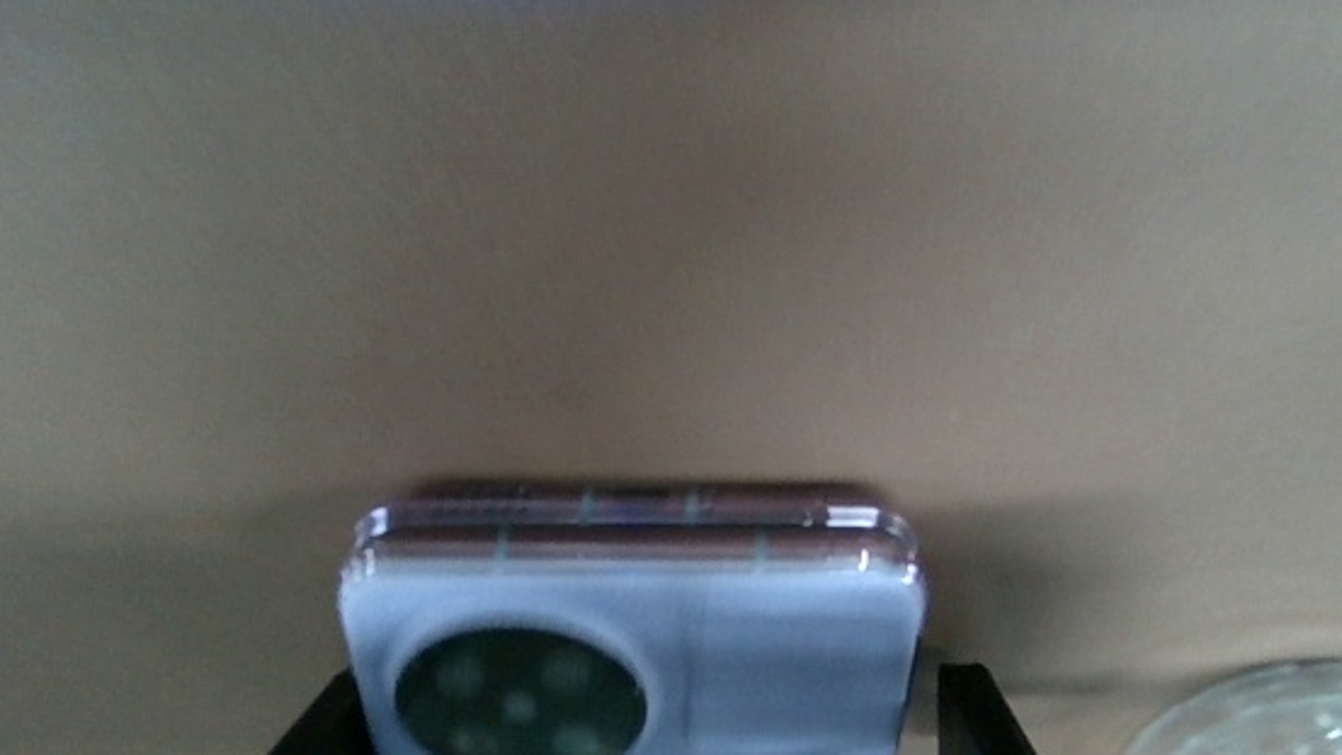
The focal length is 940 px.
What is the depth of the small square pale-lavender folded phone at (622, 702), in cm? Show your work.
Real span ≈ 7.4 cm
Endpoints: (362, 702), (906, 702)
Span in pixels = 906 − 362 = 544 px
Distance from the camera = focal length × real span / span in pixels = 940 × 7.4 / 544 = 12.8 cm
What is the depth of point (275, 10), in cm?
9.0
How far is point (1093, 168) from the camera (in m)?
0.101
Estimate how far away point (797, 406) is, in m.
0.115
